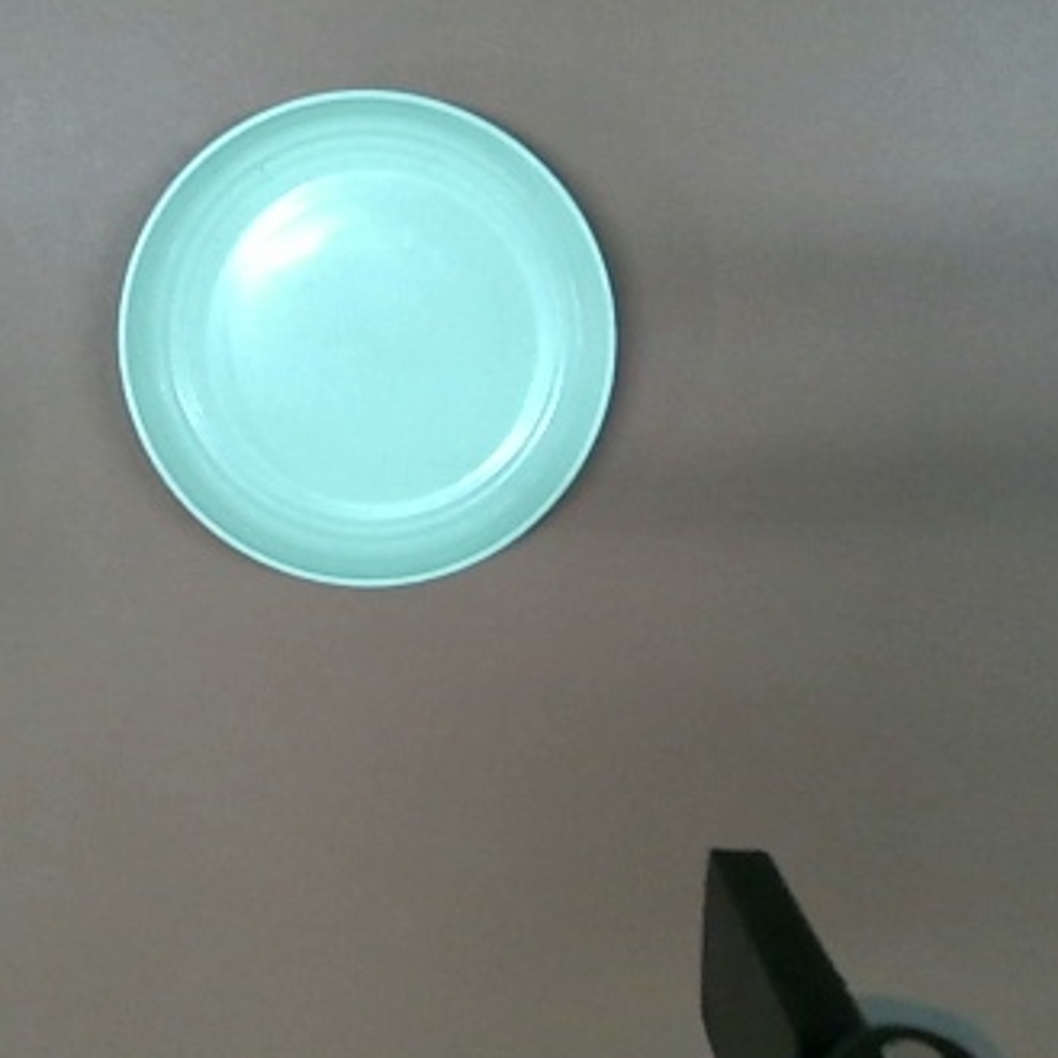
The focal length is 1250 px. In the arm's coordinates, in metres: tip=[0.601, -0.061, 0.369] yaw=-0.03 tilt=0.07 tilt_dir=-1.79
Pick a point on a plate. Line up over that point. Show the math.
Plate: at (368, 339)
Where the gripper would land: (405, 461)
Gap right in the image: about -0.014 m
Gap up in the image: about 0.052 m
Image right, in the arm's axes = (cos(yaw), sin(yaw)) = (cos(-0.03), sin(-0.03)) = (1.000, -0.030)
Image up, in the arm's axes = (-sin(yaw), cos(yaw)) = (0.030, 1.000)
Move = gap right * image right + gap up * image up = -0.014 * (1.000, -0.030) + 0.052 * (0.030, 1.000) = (-0.012, 0.052) m
New position = tip + move = (0.601, -0.061) + (-0.012, 0.052) = (0.589, -0.009) m
Length of the move = sqrt((-0.012)^2 + 0.052^2) = 0.053 m
Lined up already (within 0.02 m)? 0.053 >= 0.02, so no
